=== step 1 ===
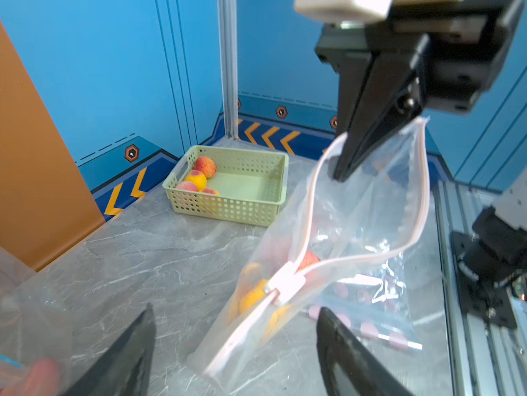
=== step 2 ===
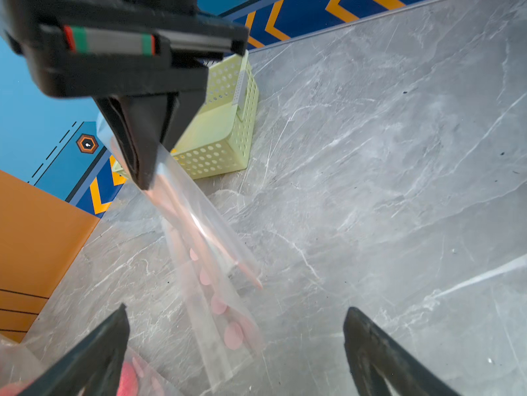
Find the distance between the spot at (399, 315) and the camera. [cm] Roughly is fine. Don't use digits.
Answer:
twenty-two centimetres
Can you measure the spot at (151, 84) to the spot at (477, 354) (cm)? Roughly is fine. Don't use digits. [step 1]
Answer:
eighty-three centimetres
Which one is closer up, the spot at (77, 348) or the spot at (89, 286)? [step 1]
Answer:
the spot at (77, 348)
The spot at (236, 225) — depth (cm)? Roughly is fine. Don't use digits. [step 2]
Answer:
thirty-three centimetres
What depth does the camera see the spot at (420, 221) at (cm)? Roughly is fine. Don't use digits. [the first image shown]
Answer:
fifteen centimetres
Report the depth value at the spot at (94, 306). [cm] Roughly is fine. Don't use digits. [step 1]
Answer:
thirty-eight centimetres
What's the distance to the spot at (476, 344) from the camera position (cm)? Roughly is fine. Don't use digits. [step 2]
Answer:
nineteen centimetres
